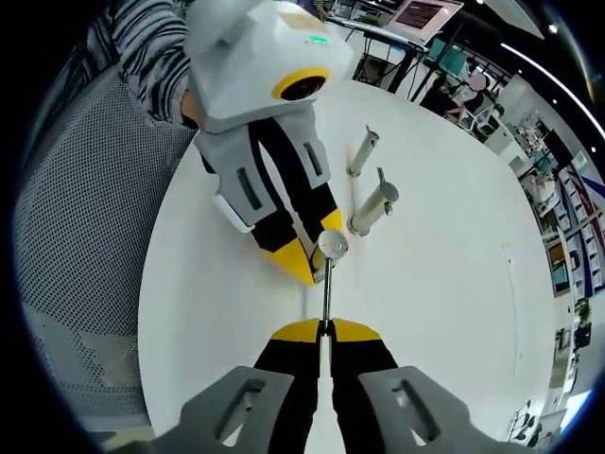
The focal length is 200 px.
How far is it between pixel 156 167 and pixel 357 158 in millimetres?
249

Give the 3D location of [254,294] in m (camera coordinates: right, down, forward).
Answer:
(-0.049, 0.053, 0.156)

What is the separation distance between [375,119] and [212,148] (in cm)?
33.2

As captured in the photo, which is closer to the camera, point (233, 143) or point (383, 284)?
point (233, 143)

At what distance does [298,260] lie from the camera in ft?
0.44

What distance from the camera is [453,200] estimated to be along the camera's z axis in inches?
10.88

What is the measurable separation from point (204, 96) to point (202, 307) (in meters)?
0.15

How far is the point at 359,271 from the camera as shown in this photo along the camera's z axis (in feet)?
0.61

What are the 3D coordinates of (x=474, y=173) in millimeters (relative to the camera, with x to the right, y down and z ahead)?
(388, -141, 357)

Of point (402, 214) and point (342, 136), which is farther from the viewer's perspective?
point (342, 136)

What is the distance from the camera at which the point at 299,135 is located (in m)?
0.13

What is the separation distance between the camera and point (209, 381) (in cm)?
11.3

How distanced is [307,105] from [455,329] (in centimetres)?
27.9

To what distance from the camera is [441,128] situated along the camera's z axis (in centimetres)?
41.9

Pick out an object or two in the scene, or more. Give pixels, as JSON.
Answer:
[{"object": "cotter pin", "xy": [328, 285]}]

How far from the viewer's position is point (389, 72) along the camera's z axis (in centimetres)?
148.3

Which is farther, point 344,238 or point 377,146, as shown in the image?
point 377,146

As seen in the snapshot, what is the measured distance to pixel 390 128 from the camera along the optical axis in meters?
0.32
